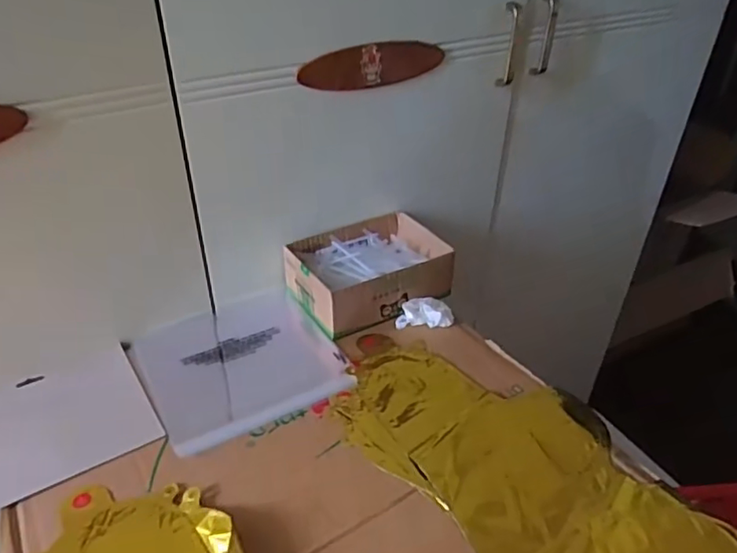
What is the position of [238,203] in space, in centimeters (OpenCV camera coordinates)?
(-16.4, -9.2, 72.3)

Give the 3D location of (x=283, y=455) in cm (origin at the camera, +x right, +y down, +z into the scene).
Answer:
(-8.1, 17.0, 54.3)

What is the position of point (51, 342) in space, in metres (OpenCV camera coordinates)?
(-0.352, 0.074, 0.637)

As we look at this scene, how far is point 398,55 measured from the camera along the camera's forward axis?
2.224 feet

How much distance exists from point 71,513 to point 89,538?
3.3 cm

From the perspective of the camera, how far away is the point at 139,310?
0.680 metres

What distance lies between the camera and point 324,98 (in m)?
0.737

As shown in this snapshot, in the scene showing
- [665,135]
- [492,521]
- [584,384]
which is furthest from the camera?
[584,384]

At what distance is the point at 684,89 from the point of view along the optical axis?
1.110 metres

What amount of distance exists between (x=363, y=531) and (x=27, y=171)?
50.4 centimetres

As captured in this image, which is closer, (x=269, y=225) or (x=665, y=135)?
(x=269, y=225)

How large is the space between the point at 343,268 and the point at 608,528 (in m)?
0.402

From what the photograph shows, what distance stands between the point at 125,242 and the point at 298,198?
22.2cm

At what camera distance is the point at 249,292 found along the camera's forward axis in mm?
737

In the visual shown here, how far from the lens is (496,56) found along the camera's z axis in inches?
29.69

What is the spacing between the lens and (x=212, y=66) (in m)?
0.746

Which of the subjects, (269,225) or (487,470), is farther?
(269,225)

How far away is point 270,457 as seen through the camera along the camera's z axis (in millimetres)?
540

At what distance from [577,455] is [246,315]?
420 millimetres

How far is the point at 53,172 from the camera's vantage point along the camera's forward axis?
0.626m

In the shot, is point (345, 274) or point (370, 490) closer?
point (370, 490)

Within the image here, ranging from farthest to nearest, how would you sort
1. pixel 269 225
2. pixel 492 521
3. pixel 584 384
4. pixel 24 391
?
pixel 584 384 → pixel 269 225 → pixel 24 391 → pixel 492 521

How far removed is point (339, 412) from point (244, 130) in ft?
1.186
